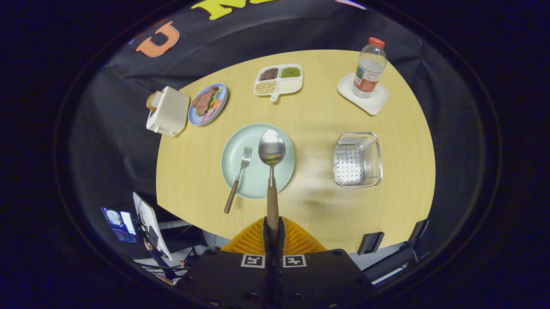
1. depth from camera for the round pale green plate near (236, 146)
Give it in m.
0.375 meters, roughly.
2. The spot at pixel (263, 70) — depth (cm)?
41.5 centimeters or so.
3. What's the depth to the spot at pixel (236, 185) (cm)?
Roughly 33.1 centimeters from the viewpoint.
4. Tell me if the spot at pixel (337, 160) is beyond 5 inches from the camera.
yes
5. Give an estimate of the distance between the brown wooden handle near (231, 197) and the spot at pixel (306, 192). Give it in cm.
~18.0 centimeters
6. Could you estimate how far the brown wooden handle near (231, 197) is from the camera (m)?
It's roughly 0.314 meters from the lens.
